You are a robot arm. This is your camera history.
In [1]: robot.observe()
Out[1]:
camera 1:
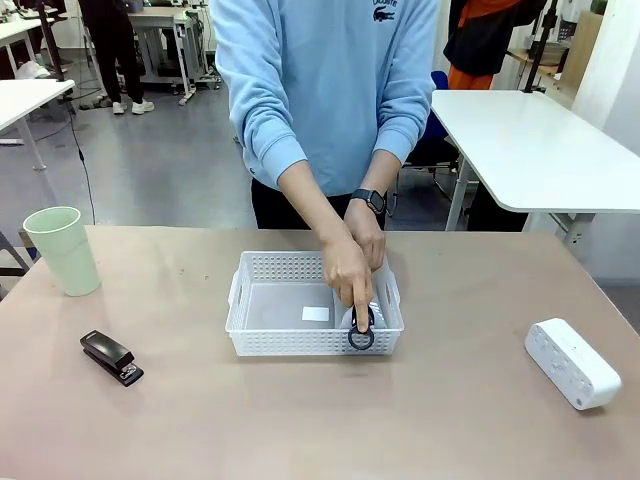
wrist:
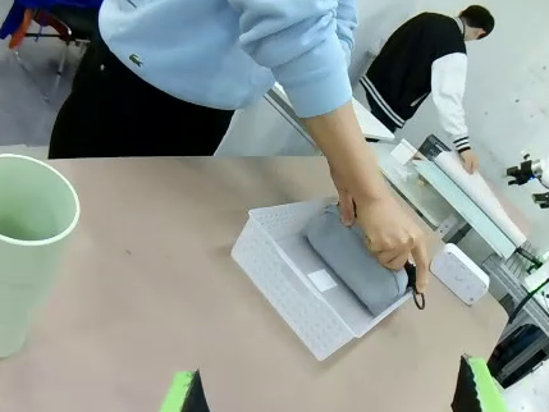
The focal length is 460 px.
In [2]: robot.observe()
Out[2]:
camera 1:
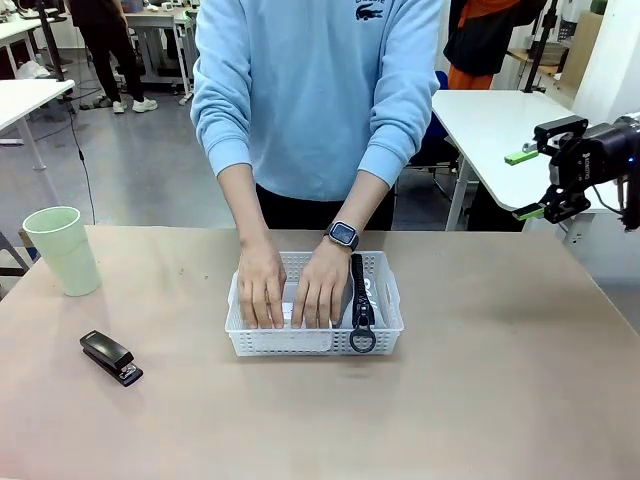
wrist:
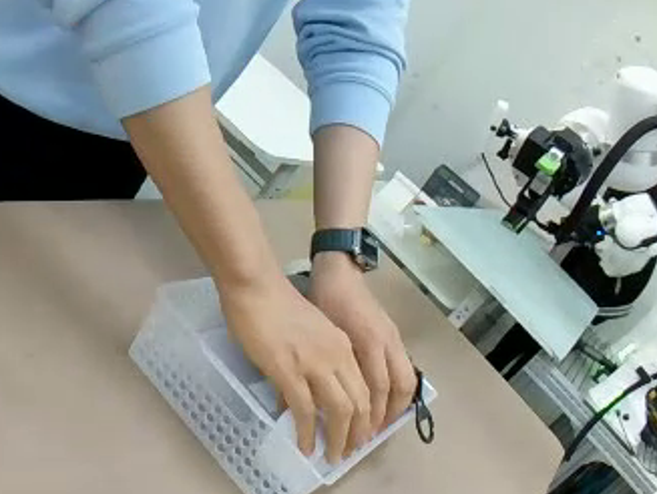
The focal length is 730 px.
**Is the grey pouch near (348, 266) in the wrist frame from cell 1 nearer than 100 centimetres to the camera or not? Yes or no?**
yes

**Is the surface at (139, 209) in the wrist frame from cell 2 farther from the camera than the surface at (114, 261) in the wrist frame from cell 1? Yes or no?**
yes

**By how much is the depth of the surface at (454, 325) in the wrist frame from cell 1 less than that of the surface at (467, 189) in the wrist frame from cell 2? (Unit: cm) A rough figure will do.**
233 centimetres

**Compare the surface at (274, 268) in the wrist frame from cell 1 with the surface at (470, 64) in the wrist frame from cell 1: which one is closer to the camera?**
the surface at (274, 268) in the wrist frame from cell 1

